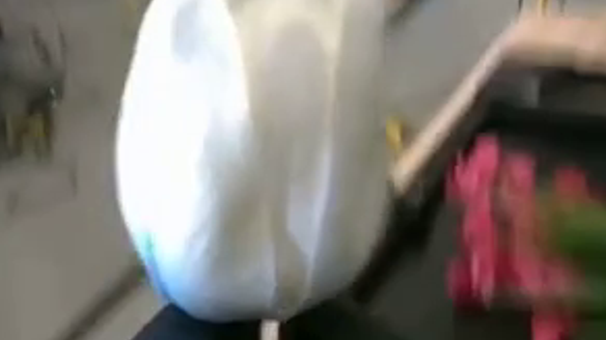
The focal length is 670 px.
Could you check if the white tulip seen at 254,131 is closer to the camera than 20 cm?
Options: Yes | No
Yes
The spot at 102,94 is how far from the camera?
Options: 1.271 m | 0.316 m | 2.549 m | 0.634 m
2.549 m
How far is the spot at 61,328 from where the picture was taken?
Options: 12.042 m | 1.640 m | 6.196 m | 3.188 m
1.640 m
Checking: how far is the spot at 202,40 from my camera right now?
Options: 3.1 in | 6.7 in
3.1 in
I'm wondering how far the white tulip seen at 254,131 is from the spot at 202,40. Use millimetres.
13 mm.
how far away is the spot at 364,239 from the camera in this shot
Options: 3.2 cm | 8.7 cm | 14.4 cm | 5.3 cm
8.7 cm
